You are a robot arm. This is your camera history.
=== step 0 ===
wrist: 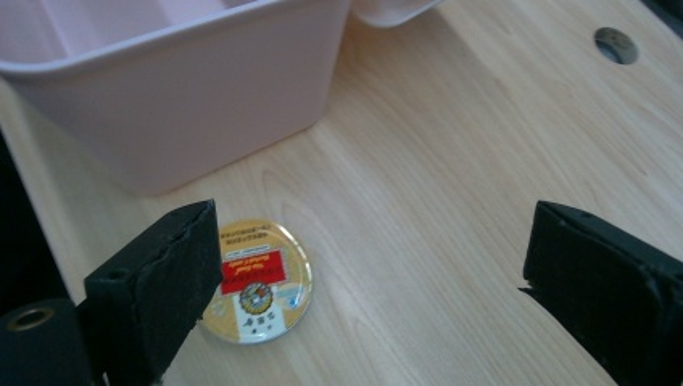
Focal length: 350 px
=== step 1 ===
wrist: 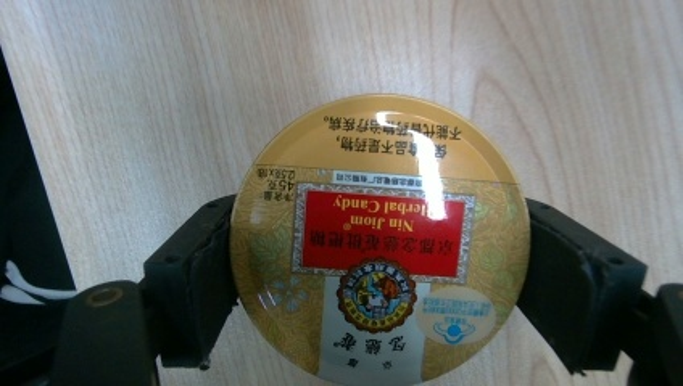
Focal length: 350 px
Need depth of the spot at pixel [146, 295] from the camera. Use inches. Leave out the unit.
2.5
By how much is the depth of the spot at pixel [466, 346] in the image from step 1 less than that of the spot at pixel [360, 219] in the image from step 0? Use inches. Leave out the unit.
6.4
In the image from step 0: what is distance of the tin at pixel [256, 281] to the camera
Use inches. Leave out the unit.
7.8
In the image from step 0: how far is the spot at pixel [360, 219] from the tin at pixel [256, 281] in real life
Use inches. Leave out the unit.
3.3
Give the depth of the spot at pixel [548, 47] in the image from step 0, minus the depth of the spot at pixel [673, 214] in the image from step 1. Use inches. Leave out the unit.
9.7
